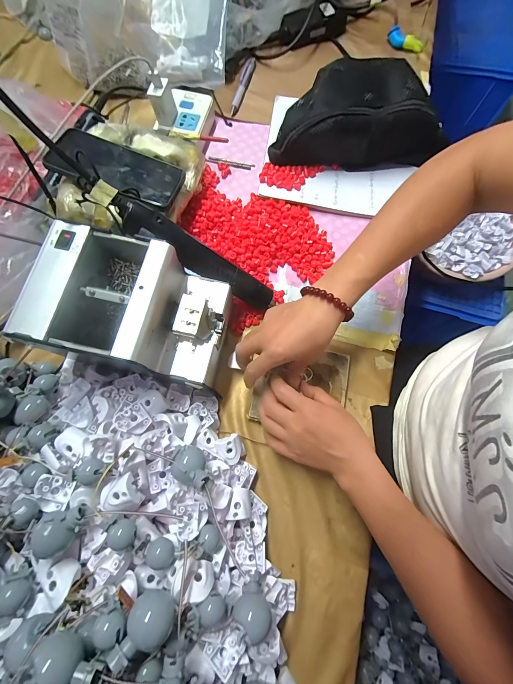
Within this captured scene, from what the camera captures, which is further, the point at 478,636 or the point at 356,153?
the point at 356,153

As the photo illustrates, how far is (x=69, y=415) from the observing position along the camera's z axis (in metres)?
0.339

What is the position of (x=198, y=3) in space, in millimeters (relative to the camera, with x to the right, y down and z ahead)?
(-106, -620, 542)

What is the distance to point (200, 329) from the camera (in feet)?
1.071

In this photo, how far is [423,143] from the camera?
0.462m

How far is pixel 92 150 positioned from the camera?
0.409 metres

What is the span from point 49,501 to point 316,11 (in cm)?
94.9

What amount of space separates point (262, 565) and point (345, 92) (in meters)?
0.648

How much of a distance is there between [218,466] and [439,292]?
85.7cm

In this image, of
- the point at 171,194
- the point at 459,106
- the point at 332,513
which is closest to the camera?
the point at 332,513

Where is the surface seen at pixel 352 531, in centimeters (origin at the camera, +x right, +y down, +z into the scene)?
(11.9, 23.4, 36.5)

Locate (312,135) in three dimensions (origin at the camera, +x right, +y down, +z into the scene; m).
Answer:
(0.089, -0.331, 0.473)

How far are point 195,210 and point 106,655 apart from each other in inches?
20.10

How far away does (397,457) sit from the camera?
0.356 m

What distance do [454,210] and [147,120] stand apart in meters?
0.586

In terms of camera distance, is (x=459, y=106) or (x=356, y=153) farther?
(x=459, y=106)

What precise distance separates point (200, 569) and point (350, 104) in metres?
0.613

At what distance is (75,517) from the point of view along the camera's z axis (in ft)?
0.875

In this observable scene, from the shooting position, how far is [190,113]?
1.663ft

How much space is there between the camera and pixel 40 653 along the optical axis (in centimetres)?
21.4

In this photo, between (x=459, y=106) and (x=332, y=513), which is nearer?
(x=332, y=513)

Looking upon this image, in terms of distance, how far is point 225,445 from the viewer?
0.349 metres

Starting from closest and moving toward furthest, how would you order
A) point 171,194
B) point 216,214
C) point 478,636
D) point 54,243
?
point 478,636 < point 54,243 < point 171,194 < point 216,214
